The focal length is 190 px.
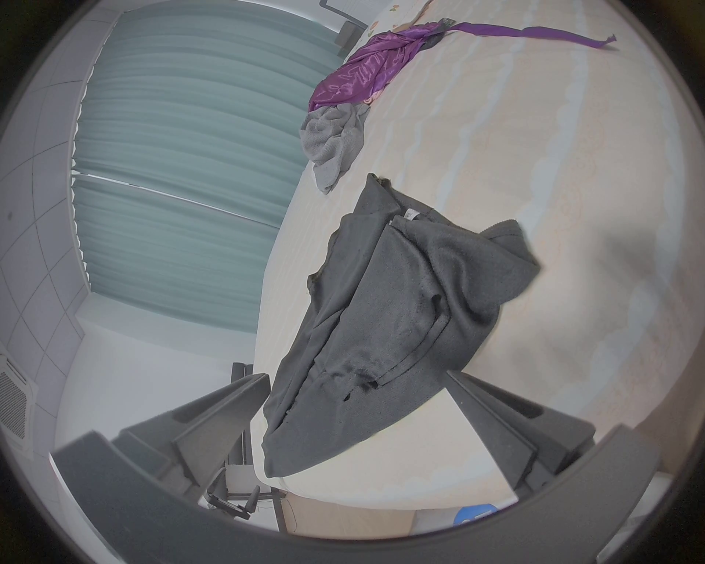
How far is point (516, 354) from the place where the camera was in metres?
0.07

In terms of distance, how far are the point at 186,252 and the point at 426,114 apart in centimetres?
221.2

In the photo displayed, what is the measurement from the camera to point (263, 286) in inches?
52.24

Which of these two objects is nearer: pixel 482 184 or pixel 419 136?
pixel 482 184

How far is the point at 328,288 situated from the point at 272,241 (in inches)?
67.63

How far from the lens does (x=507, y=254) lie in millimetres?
78

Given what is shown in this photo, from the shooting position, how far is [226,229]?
152.6 cm

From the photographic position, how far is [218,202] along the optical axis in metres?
1.34

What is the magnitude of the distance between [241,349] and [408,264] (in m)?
2.72

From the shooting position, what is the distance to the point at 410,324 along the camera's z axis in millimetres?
124

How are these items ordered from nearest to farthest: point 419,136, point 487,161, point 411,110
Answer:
point 487,161 → point 419,136 → point 411,110

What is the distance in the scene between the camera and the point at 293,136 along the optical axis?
1215mm

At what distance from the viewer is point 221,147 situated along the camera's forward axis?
108.8 centimetres

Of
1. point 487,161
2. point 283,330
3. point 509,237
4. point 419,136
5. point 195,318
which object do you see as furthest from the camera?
point 195,318

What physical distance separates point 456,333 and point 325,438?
0.19 m

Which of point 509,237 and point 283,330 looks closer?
point 509,237

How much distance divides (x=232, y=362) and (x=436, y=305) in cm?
266.6

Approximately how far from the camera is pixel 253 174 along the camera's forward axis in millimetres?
1315

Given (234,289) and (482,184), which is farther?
(234,289)

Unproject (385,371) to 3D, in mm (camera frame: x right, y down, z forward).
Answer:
(25, 66, 133)

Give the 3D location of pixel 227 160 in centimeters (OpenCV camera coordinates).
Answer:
(-98.2, -96.0, 116.8)

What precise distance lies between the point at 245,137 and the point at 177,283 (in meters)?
1.71

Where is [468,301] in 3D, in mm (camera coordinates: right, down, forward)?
(63, 10, 92)
